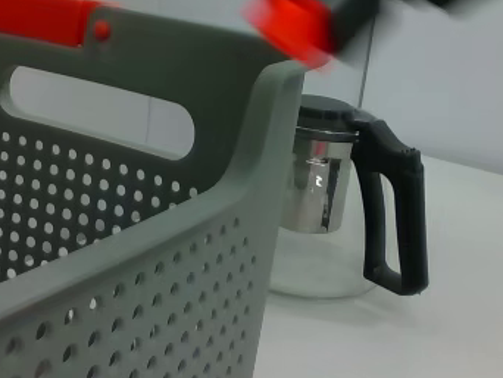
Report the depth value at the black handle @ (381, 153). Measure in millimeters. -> Roughly 551mm from the viewpoint.
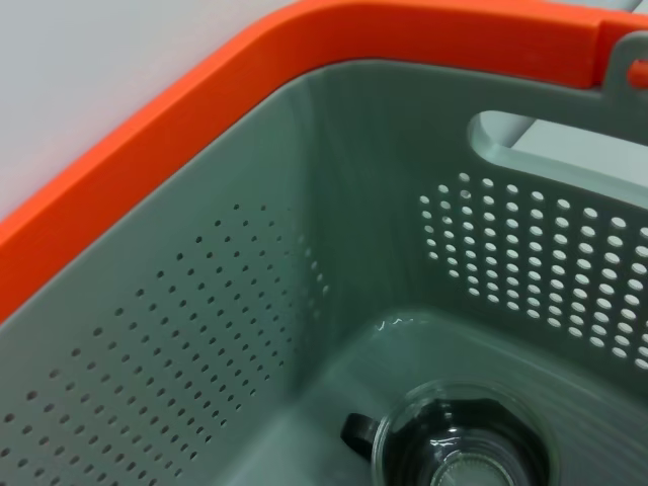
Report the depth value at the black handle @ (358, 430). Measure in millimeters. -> Roughly 302mm from the viewpoint.
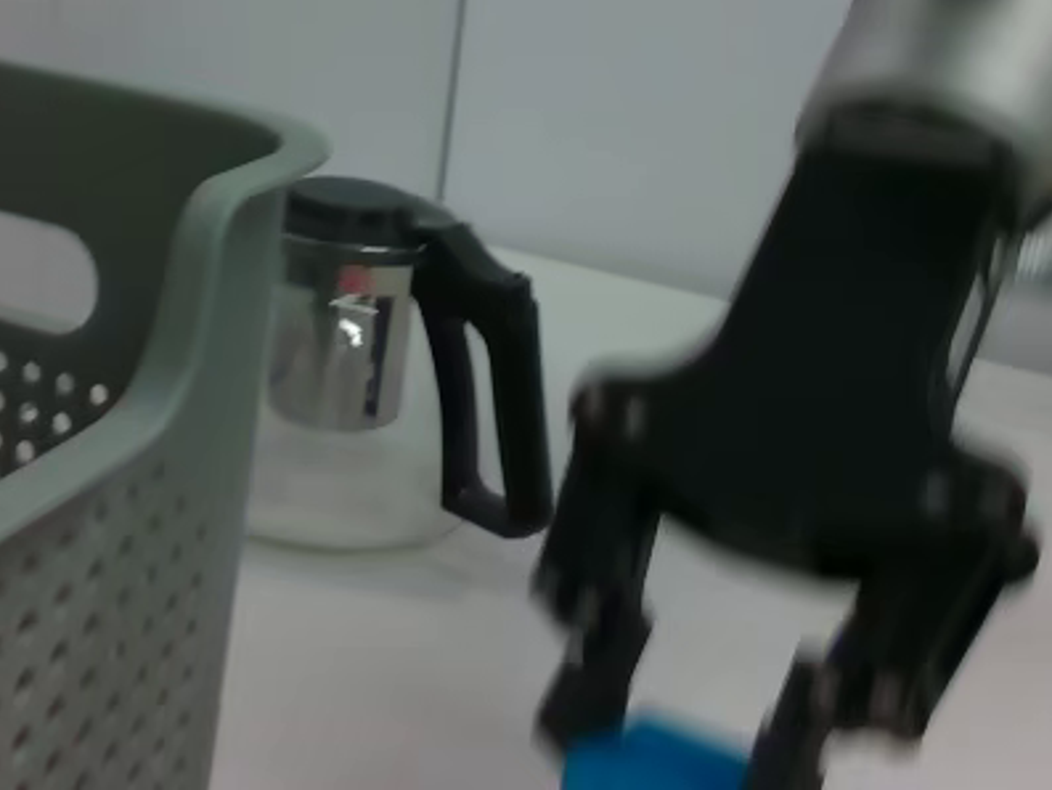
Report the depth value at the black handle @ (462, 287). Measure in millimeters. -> Roughly 549mm from the viewpoint.
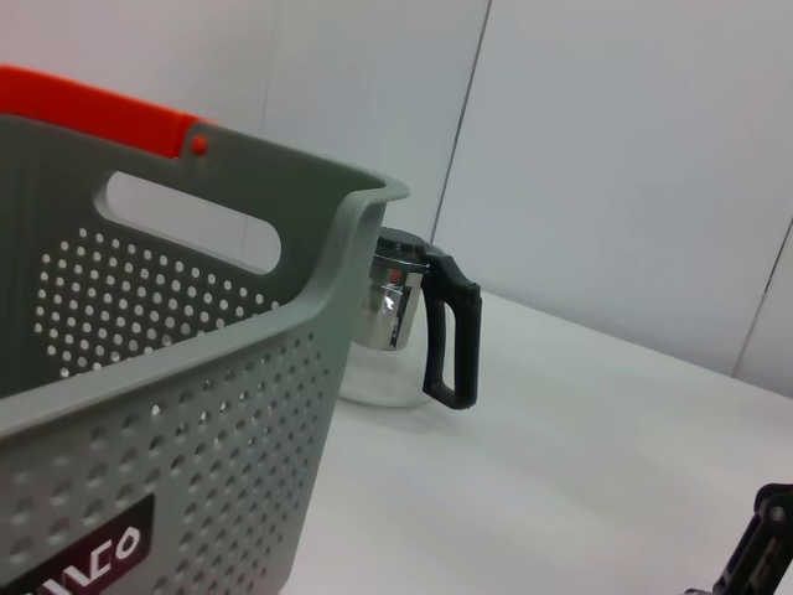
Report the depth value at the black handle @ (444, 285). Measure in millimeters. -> Roughly 529mm from the viewpoint.
